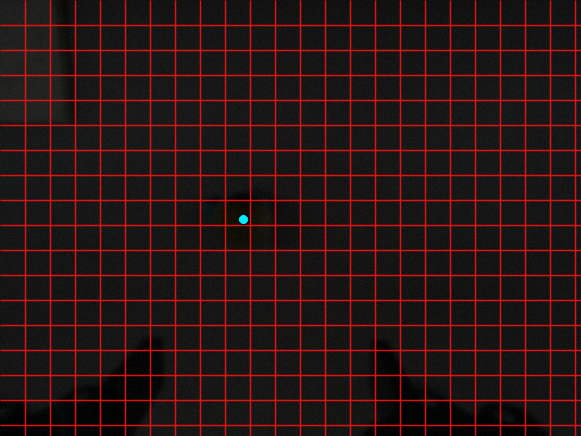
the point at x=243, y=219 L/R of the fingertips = left
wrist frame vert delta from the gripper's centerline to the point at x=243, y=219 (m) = up 0.014
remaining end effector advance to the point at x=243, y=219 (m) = 0.399
